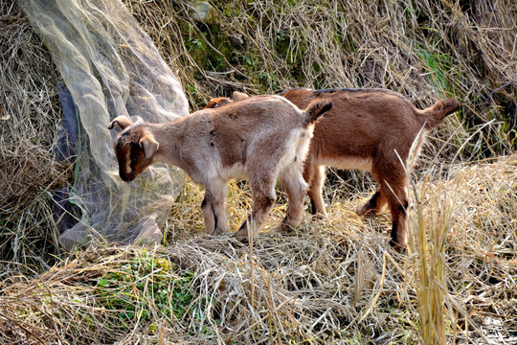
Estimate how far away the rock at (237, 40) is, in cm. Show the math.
Endpoints: (228, 39), (244, 39)
Physical size ~ 18.4 cm
Size in the image = 244 - 228 = 16 px
Focal length ~ 1240 px
Depth = focal length * physical size / size in the image = 1240 * 18.4 / 16 = 1426.0 cm
